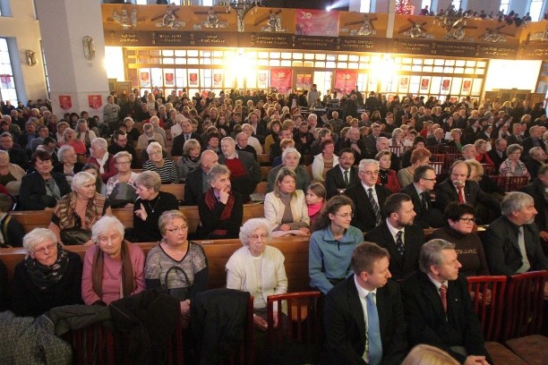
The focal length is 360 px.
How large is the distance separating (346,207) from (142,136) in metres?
5.64

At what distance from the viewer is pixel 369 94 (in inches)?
749

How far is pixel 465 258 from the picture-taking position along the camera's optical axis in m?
3.30

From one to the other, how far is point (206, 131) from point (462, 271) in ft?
19.2

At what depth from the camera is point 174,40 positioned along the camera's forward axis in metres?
16.6

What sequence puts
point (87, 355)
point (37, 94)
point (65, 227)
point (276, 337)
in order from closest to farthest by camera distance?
1. point (87, 355)
2. point (276, 337)
3. point (65, 227)
4. point (37, 94)

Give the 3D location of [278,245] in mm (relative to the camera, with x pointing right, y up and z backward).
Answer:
(36, -621, -3544)

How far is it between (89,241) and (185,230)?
1180mm

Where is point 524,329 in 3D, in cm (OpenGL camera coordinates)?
(209, -124, -306)

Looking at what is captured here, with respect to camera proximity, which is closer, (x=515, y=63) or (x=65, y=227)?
(x=65, y=227)

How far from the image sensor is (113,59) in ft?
55.9

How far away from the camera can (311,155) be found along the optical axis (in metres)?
7.48

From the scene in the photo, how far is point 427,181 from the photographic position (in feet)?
14.1

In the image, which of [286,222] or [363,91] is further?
[363,91]

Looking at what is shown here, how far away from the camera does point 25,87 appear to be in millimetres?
16814

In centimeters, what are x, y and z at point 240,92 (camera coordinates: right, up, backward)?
(-158, 418, -1709)

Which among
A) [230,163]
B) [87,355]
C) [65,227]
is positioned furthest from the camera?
[230,163]

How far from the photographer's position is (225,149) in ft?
17.9

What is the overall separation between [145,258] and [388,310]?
2014 mm

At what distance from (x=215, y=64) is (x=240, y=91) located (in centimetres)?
233

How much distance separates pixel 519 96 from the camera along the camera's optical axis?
17943 mm

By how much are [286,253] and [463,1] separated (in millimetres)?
25481

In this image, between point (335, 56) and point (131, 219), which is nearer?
point (131, 219)
